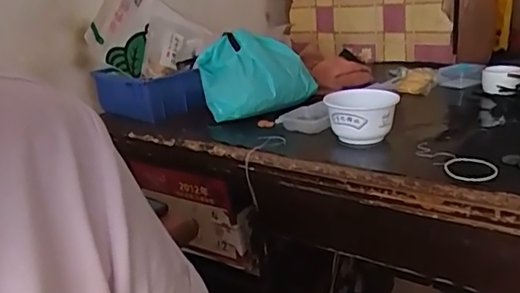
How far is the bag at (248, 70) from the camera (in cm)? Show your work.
Edge pixels: (205, 102), (308, 70)
Physical size ~ 20.7 cm
Size in the image = sqrt((308 - 205)**2 + (102 - 70)**2) = 108 px
Focal length ~ 520 px
Depth = focal length * physical size / size in the image = 520 * 20.7 / 108 = 99.7 cm
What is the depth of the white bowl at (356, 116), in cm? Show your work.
Edge pixels: (322, 100), (400, 100)
Physical size ~ 12.3 cm
Size in the image = 400 - 322 = 78 px
Depth = focal length * physical size / size in the image = 520 * 12.3 / 78 = 82.0 cm
